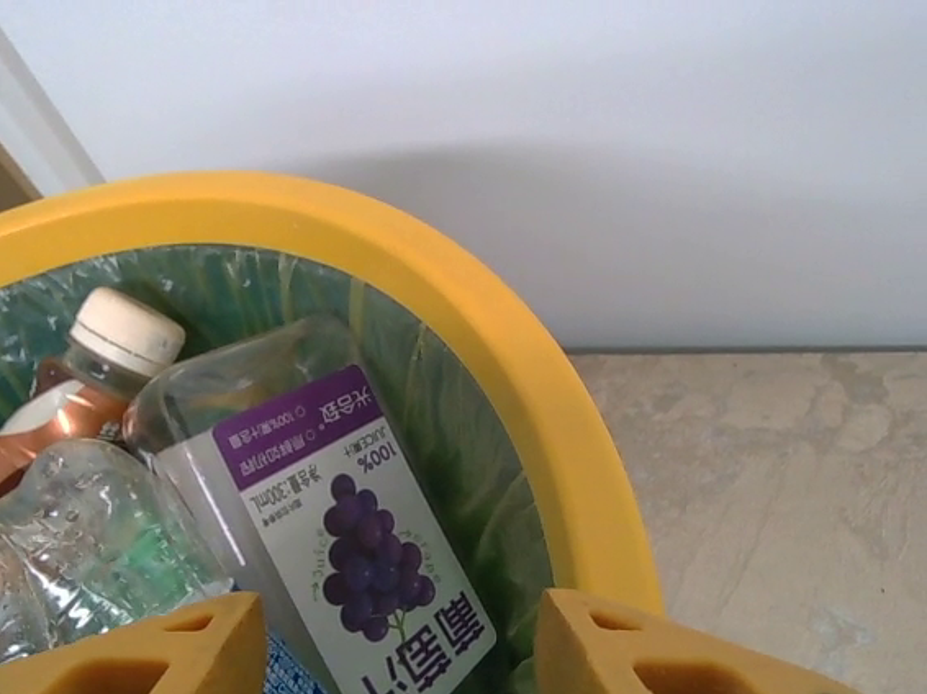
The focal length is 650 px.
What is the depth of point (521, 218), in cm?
42.7
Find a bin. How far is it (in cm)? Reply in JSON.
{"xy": [233, 252], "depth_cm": 20.1}
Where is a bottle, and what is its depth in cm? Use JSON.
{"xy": [277, 446], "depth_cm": 16.2}
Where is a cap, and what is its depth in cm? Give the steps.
Position in the image: (125, 331)
Endpoints: (112, 362), (142, 305)
Span in pixels = sqrt((142 - 112)^2 + (362 - 305)^2) = 64 px
True span ≈ 2.0 cm
Distance = focal length * true span / span in pixels = 650 * 2.0 / 64 = 20.3 cm
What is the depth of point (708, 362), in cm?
46.9
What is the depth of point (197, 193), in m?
0.19
